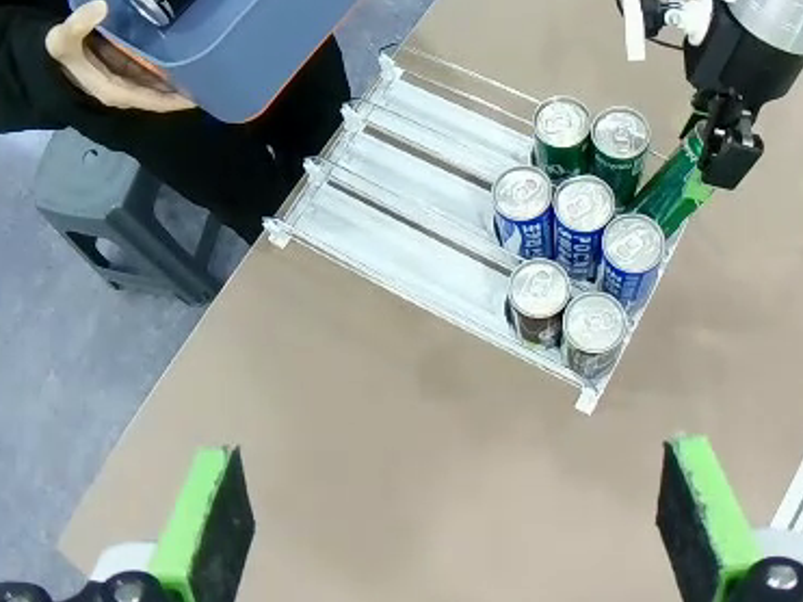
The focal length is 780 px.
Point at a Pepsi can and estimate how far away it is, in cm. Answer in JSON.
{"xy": [522, 195], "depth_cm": 65.1}
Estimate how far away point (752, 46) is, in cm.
52.5
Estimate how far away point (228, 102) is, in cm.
58.7
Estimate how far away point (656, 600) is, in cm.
63.4
